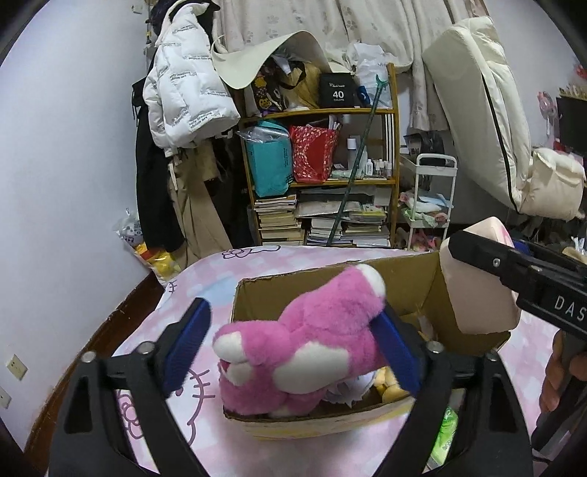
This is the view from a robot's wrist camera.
Between the small trolley at pixel <433, 206> and point <228, 92>, what's closest to the camera?
=> point <228, 92>
Work out how far point <458, 222> is from the camera's viewpoint. Report lengths in cm. No need to be exact.
=> 120 centimeters
Tell me: the hanging white jacket at pixel <183, 95> or the yellow plush at pixel <389, 382>, which is nearer the camera?
=> the yellow plush
Camera distance of the pink plush toy at pixel <312, 341> in cm? No need to be exact.
=> 9 centimeters
